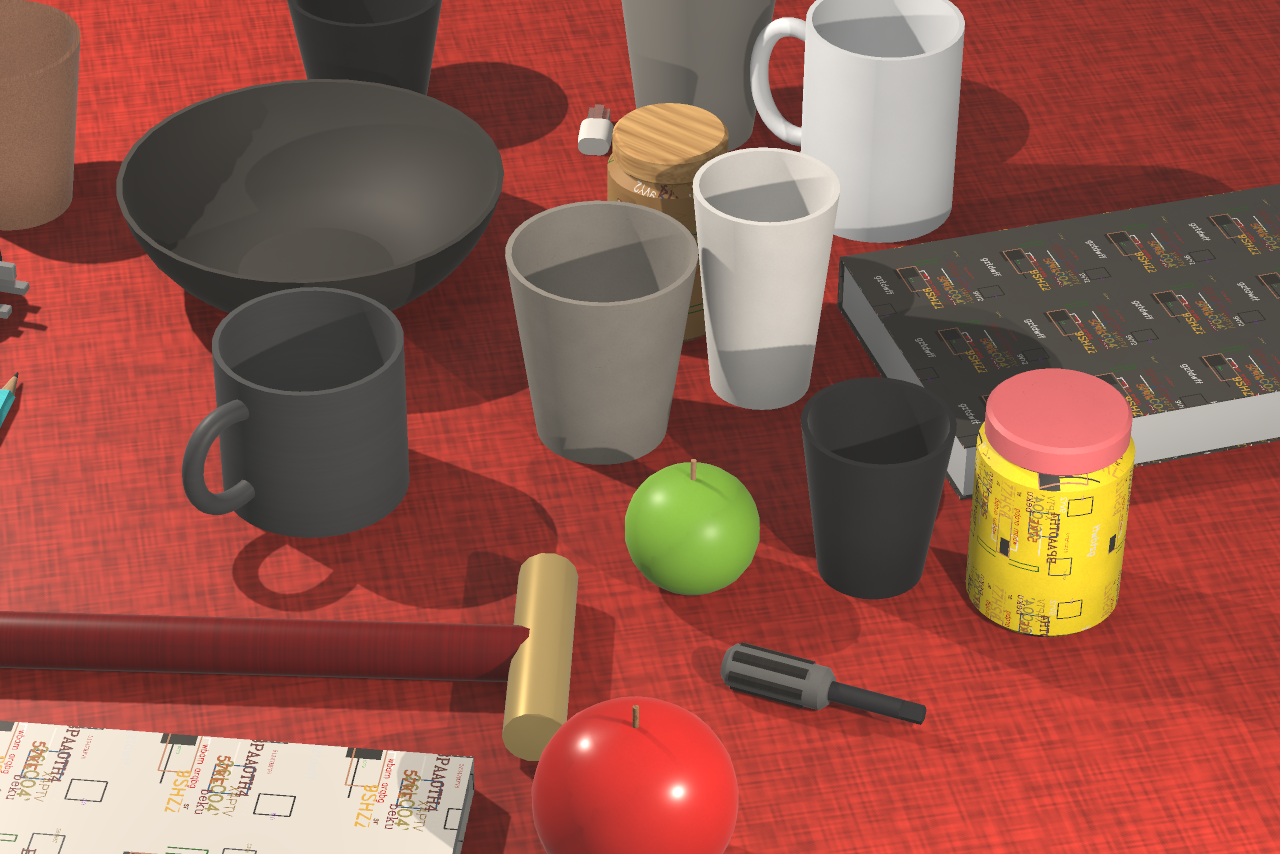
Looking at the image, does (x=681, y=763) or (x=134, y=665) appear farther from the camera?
(x=134, y=665)

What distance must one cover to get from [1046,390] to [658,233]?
22.6cm

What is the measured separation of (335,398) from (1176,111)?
59.0 centimetres

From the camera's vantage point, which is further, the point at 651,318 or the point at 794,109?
the point at 794,109

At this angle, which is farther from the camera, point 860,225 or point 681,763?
point 860,225

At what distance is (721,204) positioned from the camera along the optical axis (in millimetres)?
1636

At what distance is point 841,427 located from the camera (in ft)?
5.04

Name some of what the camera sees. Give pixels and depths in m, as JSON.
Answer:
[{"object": "hammer", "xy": [337, 648], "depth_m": 1.468}, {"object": "cup", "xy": [763, 270], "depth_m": 1.594}]

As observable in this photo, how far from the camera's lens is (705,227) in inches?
62.88

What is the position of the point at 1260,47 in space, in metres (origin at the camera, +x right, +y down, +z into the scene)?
(0.357, -0.218, 1.944)

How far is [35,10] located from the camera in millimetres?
1777

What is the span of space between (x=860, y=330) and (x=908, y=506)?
0.22 metres

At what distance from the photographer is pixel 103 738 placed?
56.03 inches

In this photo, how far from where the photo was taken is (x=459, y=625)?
147.6 centimetres

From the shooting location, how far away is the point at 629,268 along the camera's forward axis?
1628 mm

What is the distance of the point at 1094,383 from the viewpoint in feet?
4.88

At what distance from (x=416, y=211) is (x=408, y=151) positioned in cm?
3.5

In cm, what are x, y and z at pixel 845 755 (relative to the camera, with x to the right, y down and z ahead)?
(8.8, 14.1, 144.6)
